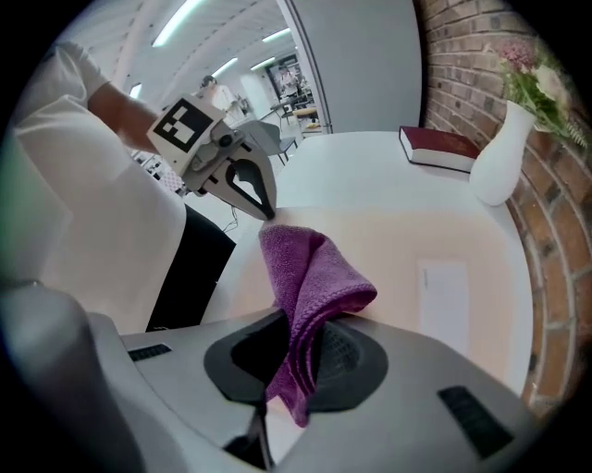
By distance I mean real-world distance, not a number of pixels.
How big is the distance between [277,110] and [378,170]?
5.17 m

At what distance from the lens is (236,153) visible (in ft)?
0.54

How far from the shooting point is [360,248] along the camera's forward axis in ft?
0.46

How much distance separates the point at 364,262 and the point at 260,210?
14.9 cm

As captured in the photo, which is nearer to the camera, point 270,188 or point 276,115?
point 270,188

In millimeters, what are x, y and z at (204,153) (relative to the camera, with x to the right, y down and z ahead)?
(-114, -105, 139)

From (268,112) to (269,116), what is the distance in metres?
0.16

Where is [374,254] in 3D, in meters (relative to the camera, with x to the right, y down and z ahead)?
(0.079, 0.017, 0.131)

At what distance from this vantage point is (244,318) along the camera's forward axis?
0.08 m

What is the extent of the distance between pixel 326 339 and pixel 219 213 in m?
2.37

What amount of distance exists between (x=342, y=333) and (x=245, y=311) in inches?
4.72

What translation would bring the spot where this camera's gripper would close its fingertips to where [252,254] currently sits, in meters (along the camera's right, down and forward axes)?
(-0.055, -0.030, 0.080)

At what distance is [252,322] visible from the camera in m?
0.07

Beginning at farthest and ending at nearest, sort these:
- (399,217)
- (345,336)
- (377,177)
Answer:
(377,177)
(399,217)
(345,336)

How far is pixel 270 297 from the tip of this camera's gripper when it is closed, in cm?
4.4

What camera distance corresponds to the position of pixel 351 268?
0.335ft

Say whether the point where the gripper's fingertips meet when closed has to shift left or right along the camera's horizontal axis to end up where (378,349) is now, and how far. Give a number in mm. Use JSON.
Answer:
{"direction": "right", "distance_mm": 42}

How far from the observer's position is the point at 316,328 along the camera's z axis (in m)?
0.08

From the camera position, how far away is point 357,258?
0.445ft

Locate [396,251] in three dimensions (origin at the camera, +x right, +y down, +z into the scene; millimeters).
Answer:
(101, 14, 124)

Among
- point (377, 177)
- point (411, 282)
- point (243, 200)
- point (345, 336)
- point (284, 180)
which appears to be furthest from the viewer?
point (284, 180)

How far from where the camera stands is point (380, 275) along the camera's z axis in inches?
4.67

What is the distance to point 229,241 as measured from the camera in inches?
17.53

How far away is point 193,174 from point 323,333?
0.22 metres

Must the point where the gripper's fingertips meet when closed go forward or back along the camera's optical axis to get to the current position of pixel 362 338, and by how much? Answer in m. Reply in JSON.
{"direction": "back", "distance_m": 0.050}

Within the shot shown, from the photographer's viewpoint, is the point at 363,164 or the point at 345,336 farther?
the point at 363,164

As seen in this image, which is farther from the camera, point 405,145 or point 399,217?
point 405,145
